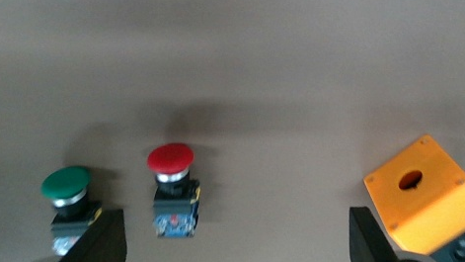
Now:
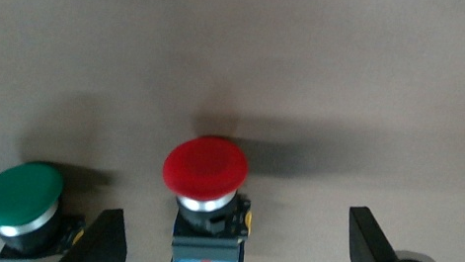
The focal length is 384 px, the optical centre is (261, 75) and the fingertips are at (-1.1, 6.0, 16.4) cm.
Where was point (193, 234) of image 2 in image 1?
[164, 198]
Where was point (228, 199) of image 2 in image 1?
[184, 173]
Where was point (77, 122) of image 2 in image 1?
[98, 139]
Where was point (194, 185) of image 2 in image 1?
[165, 166]
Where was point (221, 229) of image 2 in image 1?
[180, 193]
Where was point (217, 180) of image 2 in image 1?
[178, 162]
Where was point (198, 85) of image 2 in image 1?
[167, 114]
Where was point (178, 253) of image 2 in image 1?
[157, 212]
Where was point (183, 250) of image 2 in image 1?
[160, 210]
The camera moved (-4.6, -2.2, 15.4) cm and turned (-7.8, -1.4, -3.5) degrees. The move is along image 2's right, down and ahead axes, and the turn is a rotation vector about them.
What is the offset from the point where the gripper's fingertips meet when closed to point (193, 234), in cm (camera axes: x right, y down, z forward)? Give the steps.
In image 1: (164, 198)
Lens distortion: small
Without the rotation = (164, 198) rotated by (7.8, 1.4, 3.5) degrees = (171, 136)
Parallax in y = 136 − 234 = -98 px
Pixels from centre = 136 − 75 = 61 px
Depth = (focal length × move down − pixels from centre × move ahead) / parallax = (384 × (-2.2) − 61 × 15.4) / (-98) = (-844.8 − 939.4) / (-98) = -1784.2 / (-98) = 18.2 cm
Right of the camera = (x − centre x) × depth / focal length = (193 − 261) × 18.2 / 384 = -3.2 cm
Down from the camera = (y − centre y) × depth / focal length = (234 − 75) × 18.2 / 384 = 7.5 cm
From the fingertips = (right, down, depth) − fingertips = (-3.2, 7.5, 18.2) − (-1.1, 6.0, 16.4) = (-2.1, 1.5, 1.8) cm
Would the fingertips close on that exact spot? no
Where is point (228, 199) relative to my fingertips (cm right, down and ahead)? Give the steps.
In image 1: (184, 173)
Lens distortion: small
Without the rotation = (184, 173) rotated by (7.8, 1.4, 3.5) degrees = (191, 114)
Parallax in y = 114 − 199 = -85 px
Pixels from centre = 114 − 75 = 39 px
Depth = (focal length × move down − pixels from centre × move ahead) / parallax = (384 × (-2.2) − 39 × 15.4) / (-85) = (-844.8 − 600.6) / (-85) = -1445.4 / (-85) = 17.0 cm
Right of the camera = (x − centre x) × depth / focal length = (228 − 261) × 17.0 / 384 = -1.5 cm
Down from the camera = (y − centre y) × depth / focal length = (199 − 75) × 17.0 / 384 = 5.5 cm
From the fingertips = (right, down, depth) − fingertips = (-1.5, 5.5, 17.0) − (-1.1, 6.0, 16.4) = (-0.4, -0.5, 0.6) cm
Would the fingertips close on that exact spot? maybe
